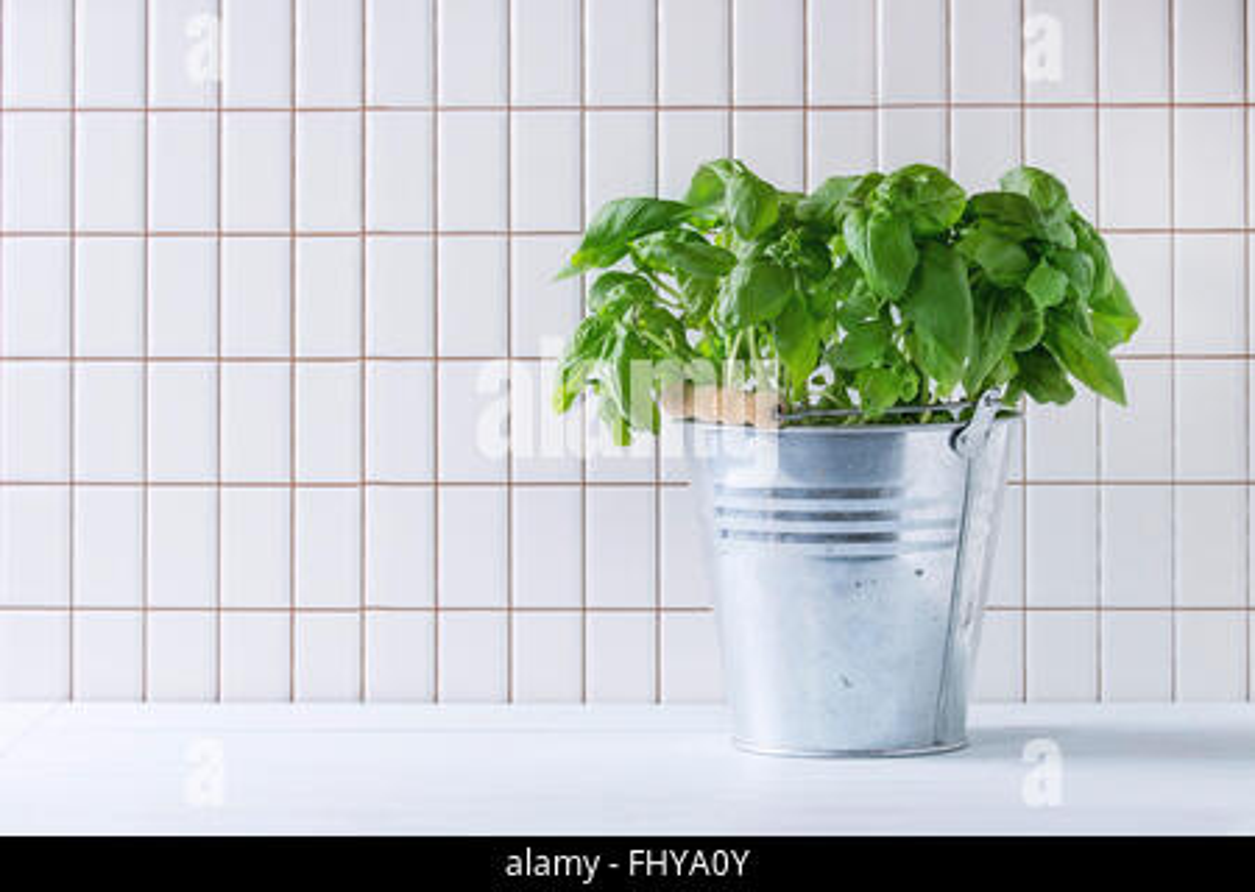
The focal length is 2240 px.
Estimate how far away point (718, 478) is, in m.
1.067
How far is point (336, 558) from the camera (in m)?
1.248
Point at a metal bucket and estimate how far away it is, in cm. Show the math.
Location: (852, 578)
Edges: (835, 754), (863, 427)
Size in pixels = sqrt((863 - 835)^2 + (754 - 427)^2) = 328 px
Actual size ≈ 15.4 cm
Depth = focal length * actual size / size in pixels = 2240 * 15.4 / 328 = 105.2 cm
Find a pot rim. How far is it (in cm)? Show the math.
Location: (846, 427)
Edges: (676, 422), (1022, 416)
Size in pixels = sqrt((1022 - 676)^2 + (422 - 416)^2) = 346 px
Actual size ≈ 16.6 cm
Depth = focal length * actual size / size in pixels = 2240 * 16.6 / 346 = 107.5 cm
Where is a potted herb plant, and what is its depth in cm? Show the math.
Location: (846, 416)
Edges: (846, 177), (846, 751)
Size in pixels = 751 - 177 = 574 px
Actual size ≈ 27.0 cm
Depth = focal length * actual size / size in pixels = 2240 * 27.0 / 574 = 105.4 cm
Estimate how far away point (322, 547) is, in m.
1.248
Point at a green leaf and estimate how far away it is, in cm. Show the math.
Location: (941, 313)
Edges: (935, 243), (944, 391)
Size in pixels = sqrt((944 - 935)^2 + (391 - 243)^2) = 148 px
Actual size ≈ 6.7 cm
Depth = focal length * actual size / size in pixels = 2240 * 6.7 / 148 = 101.4 cm
